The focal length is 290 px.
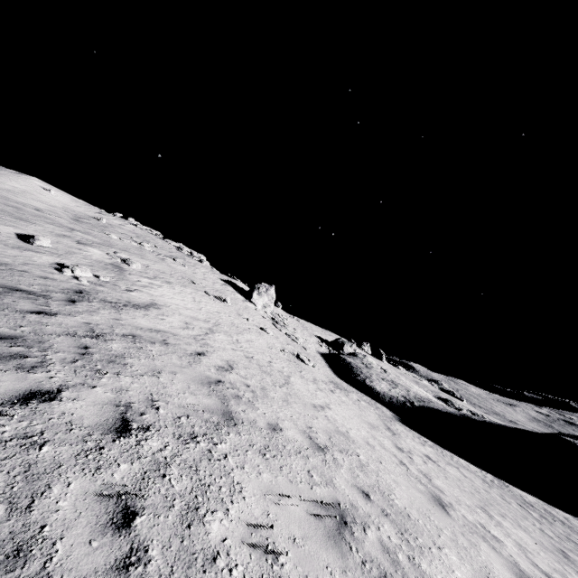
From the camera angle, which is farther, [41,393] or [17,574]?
[41,393]

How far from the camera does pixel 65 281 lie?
408 inches

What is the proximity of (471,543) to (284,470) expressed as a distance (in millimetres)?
3851

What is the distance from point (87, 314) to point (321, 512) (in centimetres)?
765

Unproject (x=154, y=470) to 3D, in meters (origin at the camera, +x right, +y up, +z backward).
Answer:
(-1.46, -1.98, -3.15)

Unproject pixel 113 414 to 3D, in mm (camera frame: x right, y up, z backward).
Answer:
(-2292, -1644, -3771)

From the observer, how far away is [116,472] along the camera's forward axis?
9.40ft

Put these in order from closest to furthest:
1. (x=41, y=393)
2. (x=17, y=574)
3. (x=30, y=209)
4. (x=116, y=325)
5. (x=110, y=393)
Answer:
(x=17, y=574), (x=41, y=393), (x=110, y=393), (x=116, y=325), (x=30, y=209)

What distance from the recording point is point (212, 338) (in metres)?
12.8

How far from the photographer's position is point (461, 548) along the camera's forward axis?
482 centimetres

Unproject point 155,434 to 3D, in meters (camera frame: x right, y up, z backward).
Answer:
(-1.75, -1.92, -3.80)

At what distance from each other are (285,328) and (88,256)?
1844 centimetres

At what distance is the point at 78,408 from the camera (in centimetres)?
359

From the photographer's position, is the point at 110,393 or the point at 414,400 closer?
the point at 110,393

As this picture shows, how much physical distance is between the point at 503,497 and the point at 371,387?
11737 millimetres

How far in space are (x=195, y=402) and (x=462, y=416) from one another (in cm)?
2456

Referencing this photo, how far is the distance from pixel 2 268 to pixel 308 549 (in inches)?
433

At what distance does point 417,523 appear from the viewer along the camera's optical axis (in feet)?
16.2

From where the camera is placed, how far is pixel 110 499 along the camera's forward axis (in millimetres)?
2549

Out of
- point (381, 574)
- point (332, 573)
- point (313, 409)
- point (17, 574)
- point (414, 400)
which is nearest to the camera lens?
point (17, 574)

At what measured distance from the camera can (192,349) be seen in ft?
30.5

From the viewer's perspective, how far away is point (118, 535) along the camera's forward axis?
228 centimetres

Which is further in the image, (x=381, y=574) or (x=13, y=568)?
(x=381, y=574)
